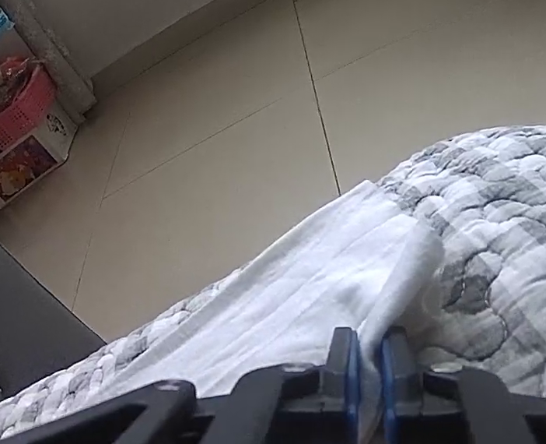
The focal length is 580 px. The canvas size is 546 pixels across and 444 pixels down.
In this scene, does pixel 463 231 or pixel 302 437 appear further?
pixel 463 231

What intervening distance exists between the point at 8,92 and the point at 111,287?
942 mm

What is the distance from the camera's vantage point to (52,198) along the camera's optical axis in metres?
1.633

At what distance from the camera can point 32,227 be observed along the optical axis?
158.3 cm

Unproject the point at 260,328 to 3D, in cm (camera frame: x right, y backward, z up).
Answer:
(-0.5, -20.0, -3.7)

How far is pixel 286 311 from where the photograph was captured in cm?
19.8

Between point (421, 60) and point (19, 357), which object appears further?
point (421, 60)

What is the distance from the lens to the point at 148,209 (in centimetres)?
125.0

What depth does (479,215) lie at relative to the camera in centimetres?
19.3

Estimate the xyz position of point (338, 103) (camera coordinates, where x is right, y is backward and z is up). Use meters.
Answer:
(0.128, -1.131, 0.235)

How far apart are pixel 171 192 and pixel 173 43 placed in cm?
87.0

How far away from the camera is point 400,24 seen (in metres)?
1.243

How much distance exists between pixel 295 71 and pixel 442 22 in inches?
14.44

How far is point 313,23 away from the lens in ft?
4.877

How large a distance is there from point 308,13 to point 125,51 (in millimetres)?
710

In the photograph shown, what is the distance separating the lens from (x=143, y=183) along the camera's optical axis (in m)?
1.348

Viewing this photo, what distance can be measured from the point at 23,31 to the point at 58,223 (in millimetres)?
704

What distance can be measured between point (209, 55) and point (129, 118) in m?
0.310

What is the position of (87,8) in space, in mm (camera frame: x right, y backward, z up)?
(-654, -1815, 710)

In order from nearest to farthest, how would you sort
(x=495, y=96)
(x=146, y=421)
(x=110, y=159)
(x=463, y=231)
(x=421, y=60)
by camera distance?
(x=146, y=421) → (x=463, y=231) → (x=495, y=96) → (x=421, y=60) → (x=110, y=159)

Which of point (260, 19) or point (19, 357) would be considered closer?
point (19, 357)

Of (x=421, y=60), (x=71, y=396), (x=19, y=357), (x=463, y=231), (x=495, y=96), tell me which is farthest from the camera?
(x=421, y=60)

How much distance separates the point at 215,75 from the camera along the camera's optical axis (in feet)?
5.204
